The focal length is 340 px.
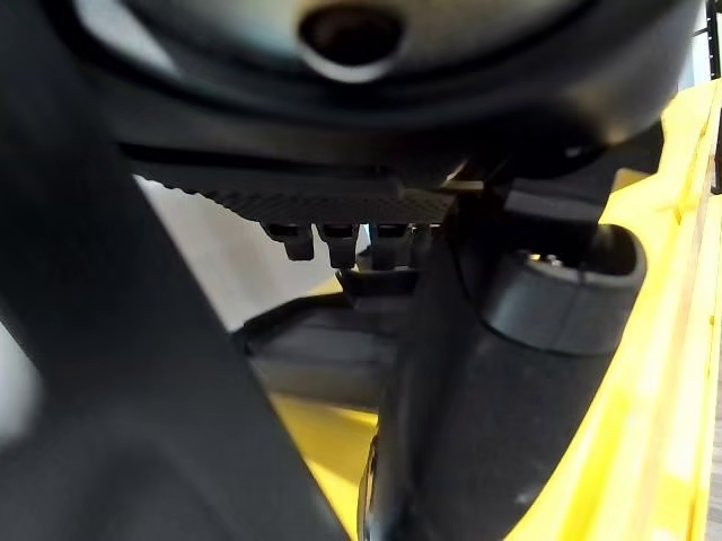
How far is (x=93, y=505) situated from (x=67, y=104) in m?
0.067

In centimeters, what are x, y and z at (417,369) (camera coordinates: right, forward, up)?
(1.0, 8.6, -2.1)

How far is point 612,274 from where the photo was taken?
6.5cm

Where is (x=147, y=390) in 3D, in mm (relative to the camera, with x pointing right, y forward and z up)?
(-37, 55, -17)

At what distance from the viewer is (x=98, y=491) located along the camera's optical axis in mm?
60

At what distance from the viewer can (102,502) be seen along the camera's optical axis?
6.1cm

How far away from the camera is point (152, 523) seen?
2.56 inches

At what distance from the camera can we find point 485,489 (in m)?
0.085

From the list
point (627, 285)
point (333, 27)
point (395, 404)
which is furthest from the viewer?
point (395, 404)

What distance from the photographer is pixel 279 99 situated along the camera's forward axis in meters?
0.053

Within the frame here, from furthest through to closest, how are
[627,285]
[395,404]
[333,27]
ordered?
[395,404], [627,285], [333,27]

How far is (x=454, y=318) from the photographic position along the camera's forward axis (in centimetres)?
7.5

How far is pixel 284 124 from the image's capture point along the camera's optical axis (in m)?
0.055

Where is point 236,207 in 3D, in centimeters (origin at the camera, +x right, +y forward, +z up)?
(-3.1, 7.6, 1.7)

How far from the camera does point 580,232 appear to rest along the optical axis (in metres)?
0.062

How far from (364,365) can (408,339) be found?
6.8cm

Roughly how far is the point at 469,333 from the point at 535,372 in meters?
0.015

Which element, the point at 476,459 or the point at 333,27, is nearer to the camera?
the point at 333,27

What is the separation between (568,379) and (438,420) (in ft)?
0.099

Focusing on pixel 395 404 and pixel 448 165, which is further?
pixel 395 404

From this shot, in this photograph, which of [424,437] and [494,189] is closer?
[494,189]

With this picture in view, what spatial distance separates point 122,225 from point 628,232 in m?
0.094
